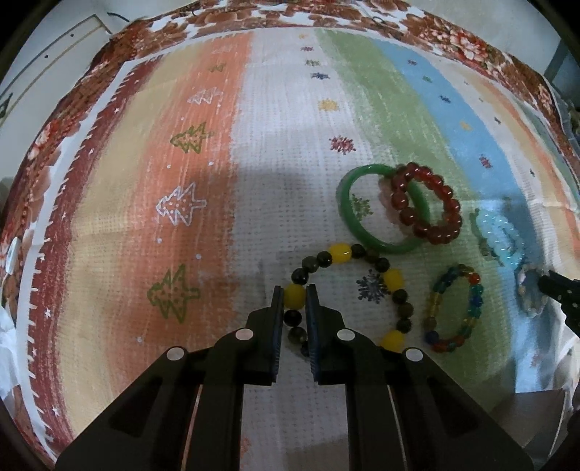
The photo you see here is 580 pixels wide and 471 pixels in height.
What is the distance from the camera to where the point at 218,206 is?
0.152 m

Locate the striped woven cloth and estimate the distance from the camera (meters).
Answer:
[283, 152], 0.169 meters

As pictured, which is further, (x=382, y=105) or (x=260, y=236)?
(x=382, y=105)

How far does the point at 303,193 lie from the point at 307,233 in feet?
0.103

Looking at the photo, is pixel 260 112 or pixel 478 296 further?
pixel 260 112

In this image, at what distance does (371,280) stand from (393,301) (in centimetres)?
2.0

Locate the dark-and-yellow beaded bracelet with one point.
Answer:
(393,279)

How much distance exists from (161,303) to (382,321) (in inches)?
5.61

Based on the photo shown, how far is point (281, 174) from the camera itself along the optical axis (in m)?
0.162

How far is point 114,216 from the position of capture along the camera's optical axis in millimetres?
148

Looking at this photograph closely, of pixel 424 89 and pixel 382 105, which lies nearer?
pixel 382 105

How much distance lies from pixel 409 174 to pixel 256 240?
126 mm

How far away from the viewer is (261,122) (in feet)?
0.598

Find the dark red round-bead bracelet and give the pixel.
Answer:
(450, 207)

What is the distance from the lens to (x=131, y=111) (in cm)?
20.5

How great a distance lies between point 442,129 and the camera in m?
0.195

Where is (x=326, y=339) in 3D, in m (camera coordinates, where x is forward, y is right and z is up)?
(0.074, 0.012, -0.036)

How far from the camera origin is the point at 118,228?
14.4 centimetres

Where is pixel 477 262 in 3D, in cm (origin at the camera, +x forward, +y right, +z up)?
(13.9, 15.3, -1.9)

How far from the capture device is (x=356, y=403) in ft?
0.144
